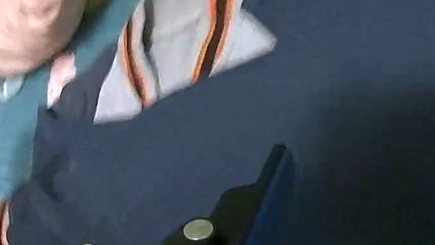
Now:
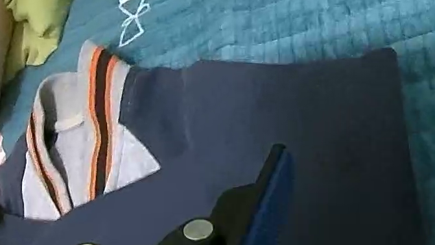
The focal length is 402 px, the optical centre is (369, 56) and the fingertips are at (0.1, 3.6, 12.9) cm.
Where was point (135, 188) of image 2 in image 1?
[237, 76]
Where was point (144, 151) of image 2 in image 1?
[265, 30]
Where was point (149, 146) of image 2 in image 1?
[271, 26]
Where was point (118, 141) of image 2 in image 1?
[235, 29]
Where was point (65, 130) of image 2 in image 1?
[163, 37]
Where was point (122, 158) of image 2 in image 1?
[236, 44]
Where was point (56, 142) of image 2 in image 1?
[151, 48]
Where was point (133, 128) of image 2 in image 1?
[257, 12]
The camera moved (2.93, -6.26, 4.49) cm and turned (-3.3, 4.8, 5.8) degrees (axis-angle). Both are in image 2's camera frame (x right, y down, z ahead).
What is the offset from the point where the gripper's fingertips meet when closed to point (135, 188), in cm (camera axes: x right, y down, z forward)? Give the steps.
Same point in image 1: (237, 76)
Lens distortion: too large to triangulate
Estimated depth ≈ 16.3 cm
Right of the camera ≈ -11.3 cm
Down from the camera ≈ 6.3 cm
From the fingertips = (right, down, depth) − fingertips = (-11.3, 6.3, 16.3) − (0.1, 3.6, 12.9) = (-11.4, 2.7, 3.4) cm
Would the fingertips close on that exact spot? no
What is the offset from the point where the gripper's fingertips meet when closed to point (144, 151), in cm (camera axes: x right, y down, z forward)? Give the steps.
Same point in image 1: (265, 30)
Lens distortion: too large to triangulate
Estimated depth ≈ 16.9 cm
Right of the camera ≈ -10.9 cm
Down from the camera ≈ 4.6 cm
From the fingertips = (right, down, depth) − fingertips = (-10.9, 4.6, 16.9) − (0.1, 3.6, 12.9) = (-11.0, 1.0, 4.0) cm
Would the fingertips close on that exact spot? no
